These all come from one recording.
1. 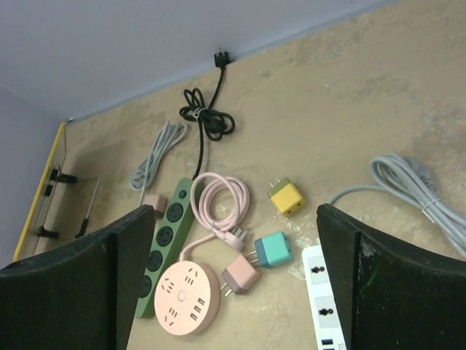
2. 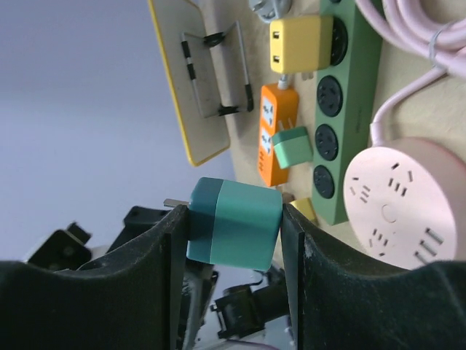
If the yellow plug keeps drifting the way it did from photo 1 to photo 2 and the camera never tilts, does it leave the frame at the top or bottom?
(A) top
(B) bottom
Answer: A
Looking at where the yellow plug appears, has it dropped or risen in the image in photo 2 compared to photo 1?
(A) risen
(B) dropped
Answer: A
